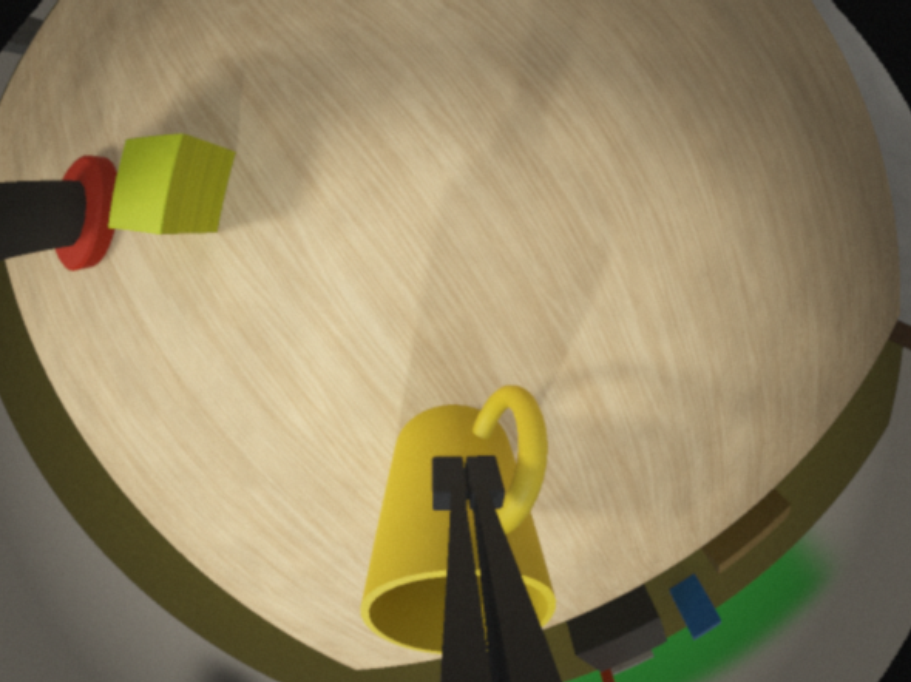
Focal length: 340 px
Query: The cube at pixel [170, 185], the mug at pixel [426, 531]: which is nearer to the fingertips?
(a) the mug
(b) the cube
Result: (a)
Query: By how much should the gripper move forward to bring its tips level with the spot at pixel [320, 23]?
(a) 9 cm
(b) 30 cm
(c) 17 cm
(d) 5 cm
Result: (a)
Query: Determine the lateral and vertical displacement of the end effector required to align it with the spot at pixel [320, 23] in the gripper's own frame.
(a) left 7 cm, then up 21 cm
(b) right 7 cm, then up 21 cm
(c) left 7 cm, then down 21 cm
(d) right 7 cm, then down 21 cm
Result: (a)
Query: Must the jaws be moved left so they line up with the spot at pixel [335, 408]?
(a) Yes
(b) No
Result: (a)
